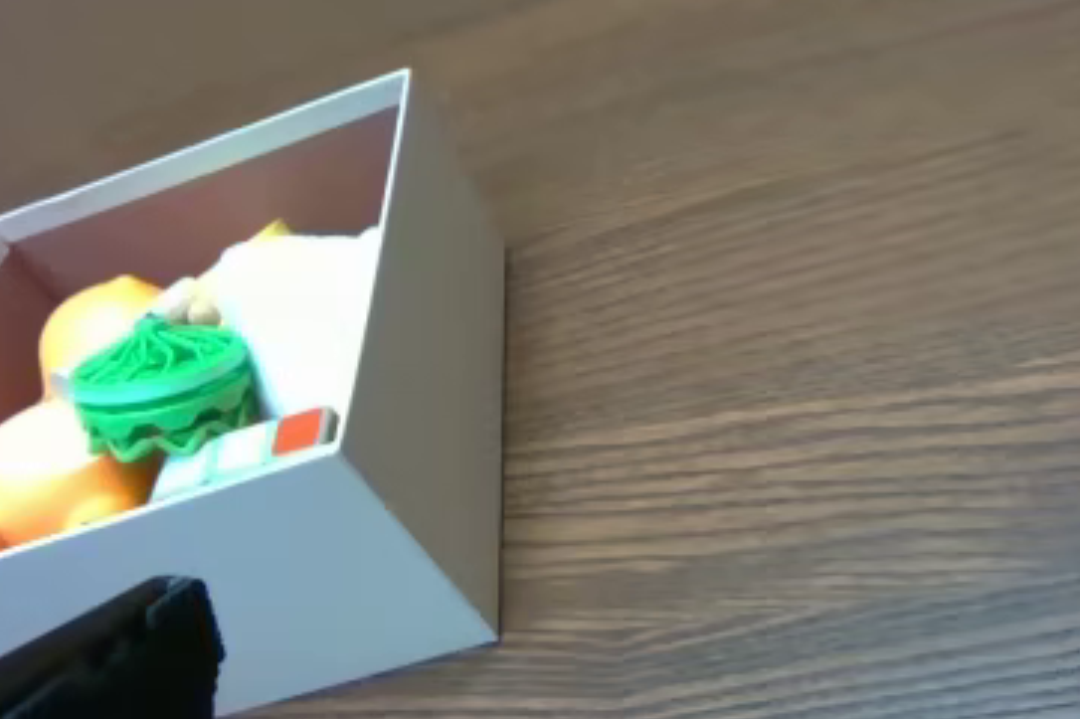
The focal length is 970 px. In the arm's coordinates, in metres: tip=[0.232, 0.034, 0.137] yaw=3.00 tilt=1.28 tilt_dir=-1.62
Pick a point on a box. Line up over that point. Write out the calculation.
Box: at (344, 550)
Where the gripper would land: below the picture
Offset right in the picture ≈ -0.114 m
Offset up in the picture ≈ 0.089 m
Picture right, in the arm's axes = (cos(yaw), sin(yaw)) = (cos(3.00), sin(3.00)) = (-0.990, 0.141)
Picture up, in the arm's axes = (-sin(yaw), cos(yaw)) = (-0.141, -0.990)
Move = offset right × picture right + offset up × picture up = -0.114 × (-0.990, 0.141) + 0.089 × (-0.141, -0.990) = (0.100, -0.104) m
Target = tip + move = (0.232, 0.034) + (0.100, -0.104) = (0.332, -0.070) m
Distance to move = √(0.100² + (-0.104)²) = 0.144 m
Lined up before moving (within 0.02 m)? 0.144 ≥ 0.02, so no
